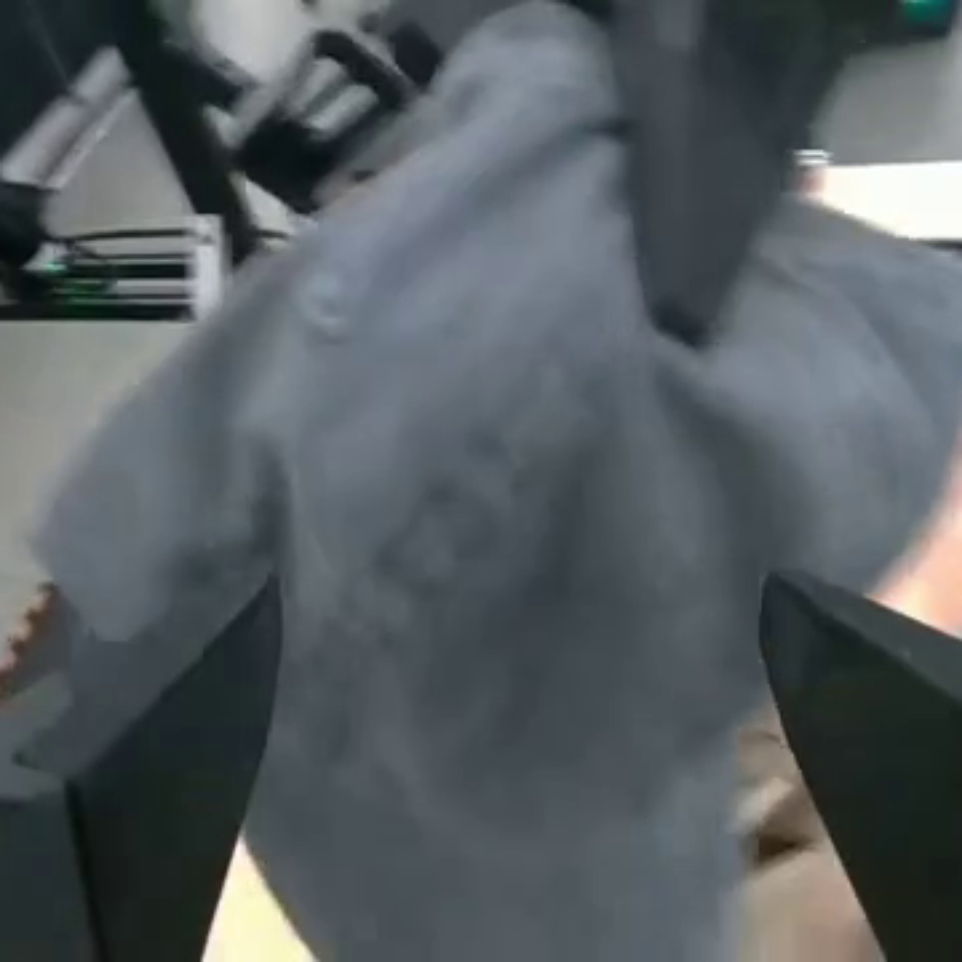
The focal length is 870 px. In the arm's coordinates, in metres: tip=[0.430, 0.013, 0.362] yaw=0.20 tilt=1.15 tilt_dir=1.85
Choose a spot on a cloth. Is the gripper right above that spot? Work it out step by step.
Cloth: pixel (519, 482)
Where the gripper would land: (542, 760)
Gap right in the image ≈ 0.002 m
Gap up in the image ≈ 0.020 m
Image right, in the arm's axes = (cos(yaw), sin(yaw)) = (cos(0.20), sin(0.20)) = (0.980, 0.199)
Image up, in the arm's axes = (-sin(yaw), cos(yaw)) = (-0.199, 0.980)
Move = gap right · image right + gap up · image up = 0.002 · (0.980, 0.199) + 0.020 · (-0.199, 0.980) = (-0.002, 0.020) m
New position = tip + move = (0.430, 0.013) + (-0.002, 0.020) = (0.428, 0.033) m
Distance to move = √((-0.002)² + 0.020²) = 0.02010 m
Lined up (within 0.02 m)? 0.02010 ≥ 0.02, so no
